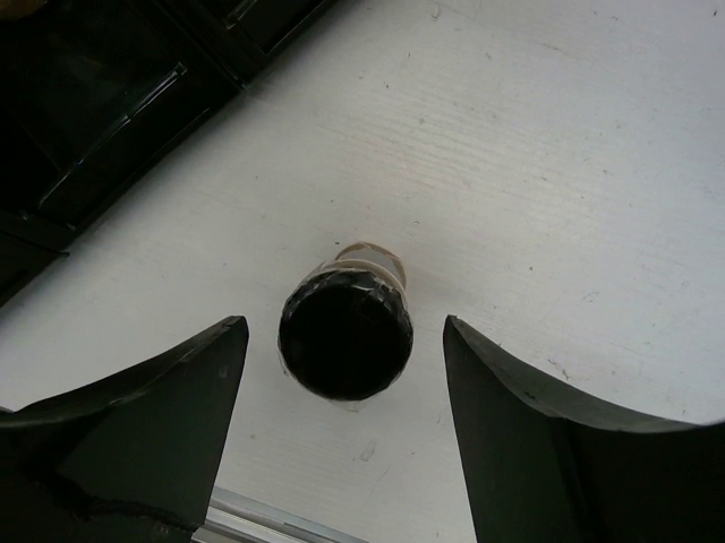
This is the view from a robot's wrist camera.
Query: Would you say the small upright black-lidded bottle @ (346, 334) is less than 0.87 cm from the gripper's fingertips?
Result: Nope.
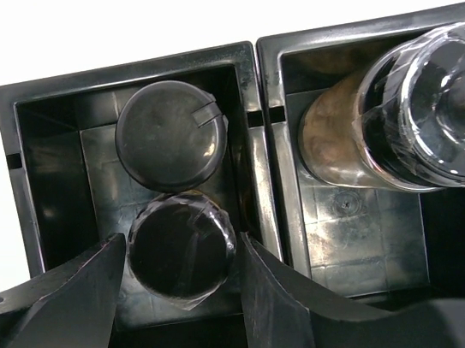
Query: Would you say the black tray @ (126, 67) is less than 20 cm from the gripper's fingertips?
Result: Yep.
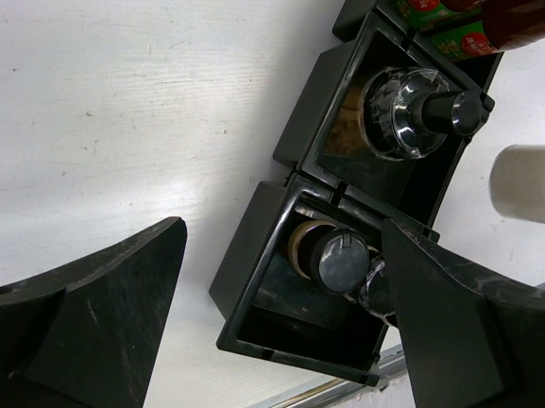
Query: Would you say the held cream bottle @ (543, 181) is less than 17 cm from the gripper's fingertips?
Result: Nope.
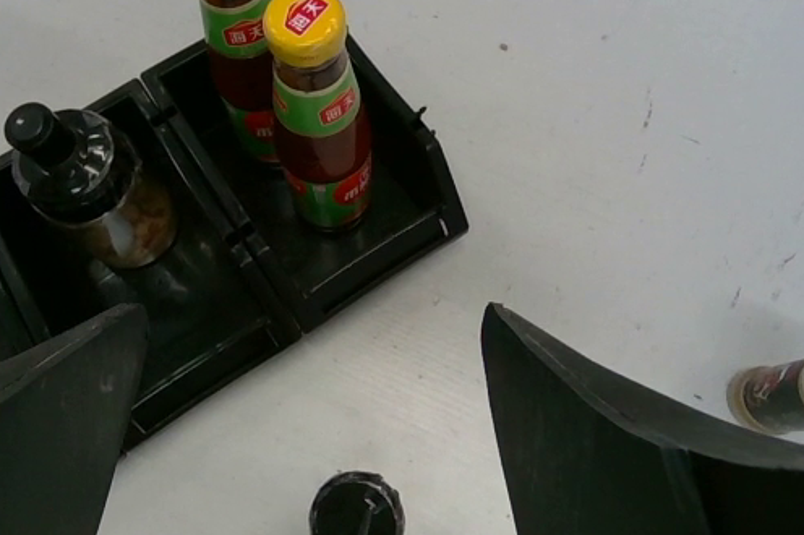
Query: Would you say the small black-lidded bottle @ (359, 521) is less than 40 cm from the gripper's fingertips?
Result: Yep.
